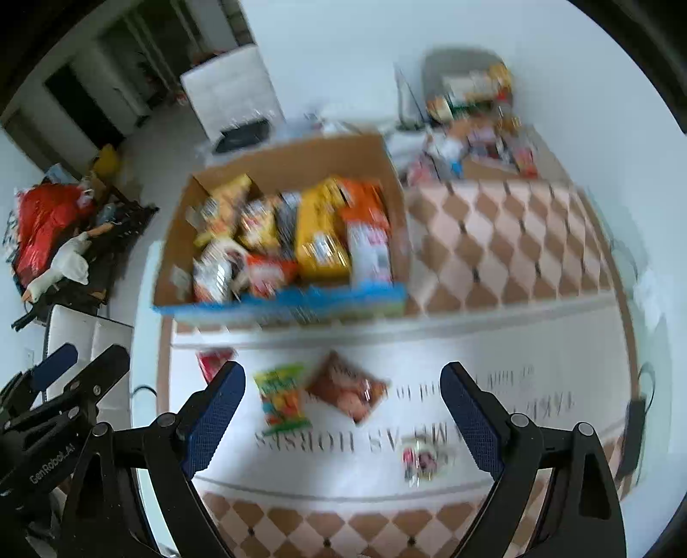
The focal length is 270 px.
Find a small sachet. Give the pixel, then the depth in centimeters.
(423,462), 28.1 centimetres
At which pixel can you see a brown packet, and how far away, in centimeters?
(348,389), 33.1 centimetres
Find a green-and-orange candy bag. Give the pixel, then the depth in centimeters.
(281,397), 31.5 centimetres
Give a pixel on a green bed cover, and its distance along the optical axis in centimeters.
This photo doesn't show any green bed cover.
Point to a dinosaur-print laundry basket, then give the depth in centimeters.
I'd need a view that shows the dinosaur-print laundry basket, and this one doesn't.
